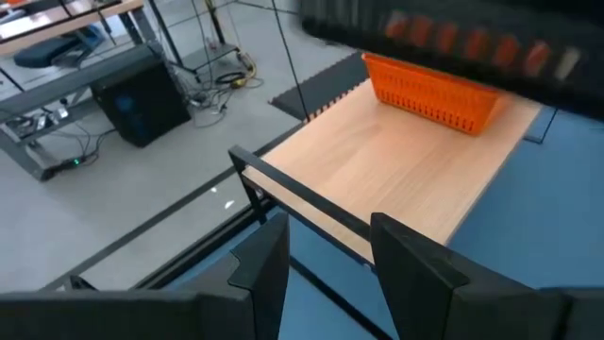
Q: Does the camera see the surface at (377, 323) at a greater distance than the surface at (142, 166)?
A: No.
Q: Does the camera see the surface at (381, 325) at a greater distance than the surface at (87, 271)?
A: No.
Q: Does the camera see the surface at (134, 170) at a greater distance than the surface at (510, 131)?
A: Yes.
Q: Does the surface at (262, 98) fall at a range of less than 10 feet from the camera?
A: Yes.
